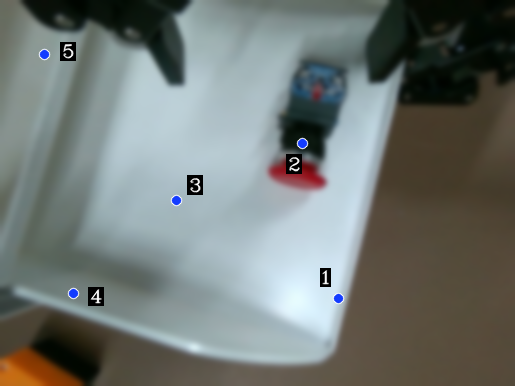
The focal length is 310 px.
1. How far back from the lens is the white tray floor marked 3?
Approximately 23.9 centimetres
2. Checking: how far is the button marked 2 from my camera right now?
Approximately 21.2 centimetres
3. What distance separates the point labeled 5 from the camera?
Approximately 20.3 centimetres
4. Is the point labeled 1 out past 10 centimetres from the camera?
Yes
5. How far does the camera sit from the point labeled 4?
Approximately 20.1 centimetres
